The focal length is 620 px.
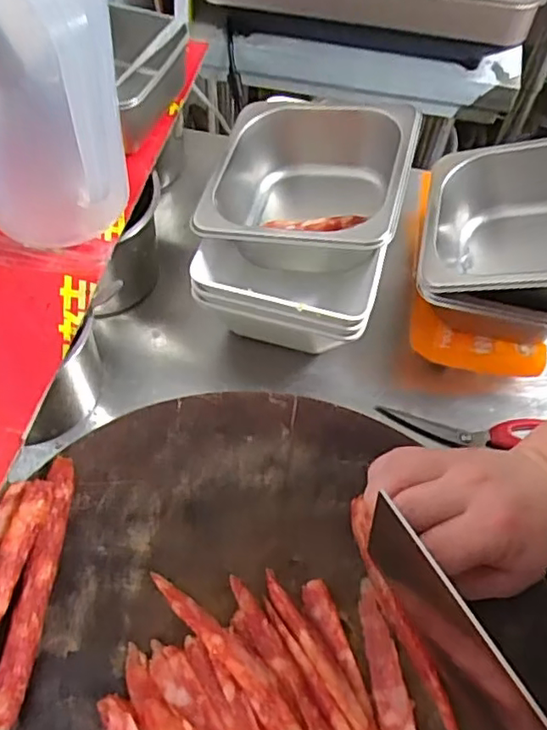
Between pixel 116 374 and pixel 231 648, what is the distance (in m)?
0.37

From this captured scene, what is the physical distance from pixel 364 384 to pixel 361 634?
240 millimetres

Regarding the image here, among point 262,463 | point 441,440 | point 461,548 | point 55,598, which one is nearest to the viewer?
point 461,548

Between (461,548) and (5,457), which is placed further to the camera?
(5,457)

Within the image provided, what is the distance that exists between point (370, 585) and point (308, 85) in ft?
2.42

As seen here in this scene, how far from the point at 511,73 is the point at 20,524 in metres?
0.83

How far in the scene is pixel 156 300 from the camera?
625 millimetres

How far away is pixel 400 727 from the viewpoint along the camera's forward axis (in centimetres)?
34.0

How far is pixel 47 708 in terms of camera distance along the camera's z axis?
1.107ft

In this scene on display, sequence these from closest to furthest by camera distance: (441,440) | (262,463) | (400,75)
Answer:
(262,463) → (441,440) → (400,75)

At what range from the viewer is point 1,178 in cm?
44.6

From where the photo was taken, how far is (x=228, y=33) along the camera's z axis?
86.8cm

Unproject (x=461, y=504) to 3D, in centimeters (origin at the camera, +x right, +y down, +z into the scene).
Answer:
(10.4, 7.8, 34.8)

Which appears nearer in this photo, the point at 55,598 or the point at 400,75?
the point at 55,598

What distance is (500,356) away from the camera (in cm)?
56.0

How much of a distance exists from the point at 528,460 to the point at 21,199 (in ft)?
1.30

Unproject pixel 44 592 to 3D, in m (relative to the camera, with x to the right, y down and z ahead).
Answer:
(-0.137, 0.136, 0.357)

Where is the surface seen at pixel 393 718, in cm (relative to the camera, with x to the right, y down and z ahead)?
(6.6, 19.6, 34.2)

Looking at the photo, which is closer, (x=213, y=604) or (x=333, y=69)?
(x=213, y=604)

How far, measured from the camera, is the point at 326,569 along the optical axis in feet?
1.27

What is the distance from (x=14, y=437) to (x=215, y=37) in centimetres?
69.0

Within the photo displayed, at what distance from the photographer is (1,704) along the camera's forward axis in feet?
1.06

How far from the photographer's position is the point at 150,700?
331 mm
